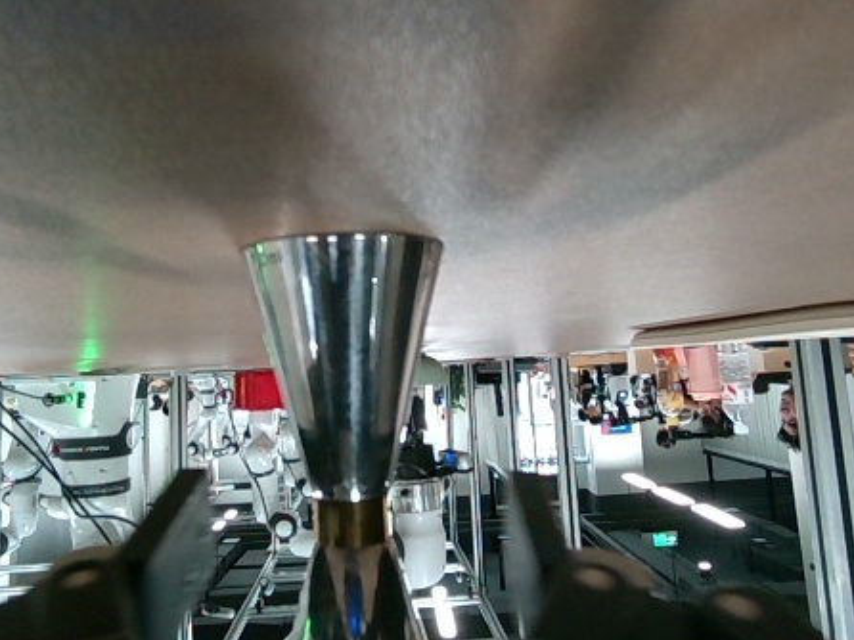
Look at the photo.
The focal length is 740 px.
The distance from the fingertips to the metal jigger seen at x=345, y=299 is 6.2 cm.
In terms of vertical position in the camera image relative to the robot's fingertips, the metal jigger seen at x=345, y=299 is further up.
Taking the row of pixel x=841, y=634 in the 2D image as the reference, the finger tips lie above it.
